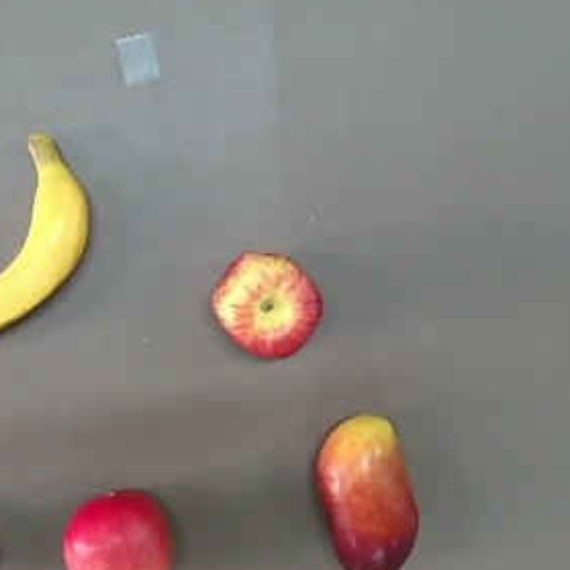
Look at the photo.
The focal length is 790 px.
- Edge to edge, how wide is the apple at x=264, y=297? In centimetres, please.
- To grasp the apple at x=264, y=297, the gripper must open about 7.0 centimetres.
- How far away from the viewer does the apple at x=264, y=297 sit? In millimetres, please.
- The camera is separated from the apple at x=264, y=297 by 505 millimetres.
